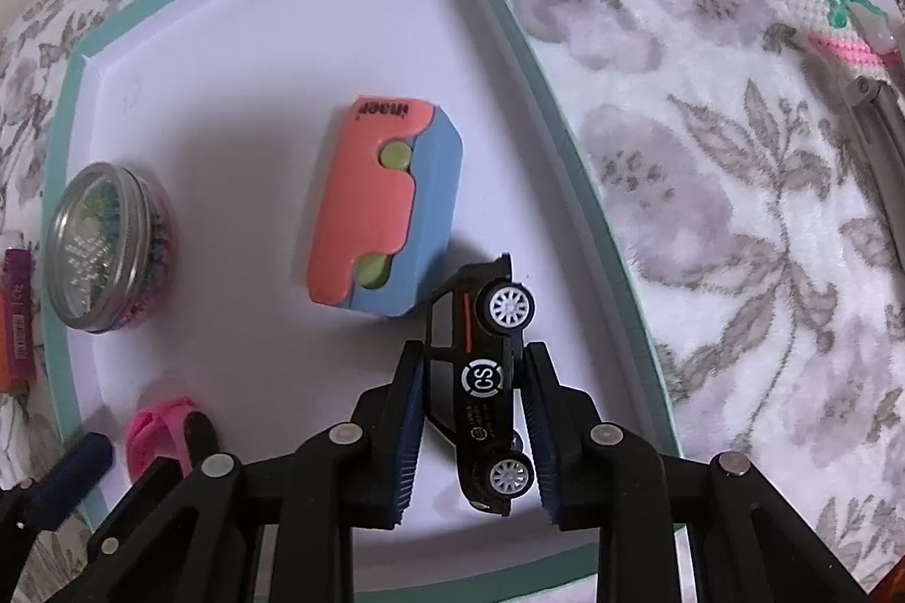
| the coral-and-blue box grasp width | 4.3 centimeters |
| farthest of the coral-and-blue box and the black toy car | The coral-and-blue box |
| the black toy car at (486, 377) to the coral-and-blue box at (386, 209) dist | 5.7 centimeters |
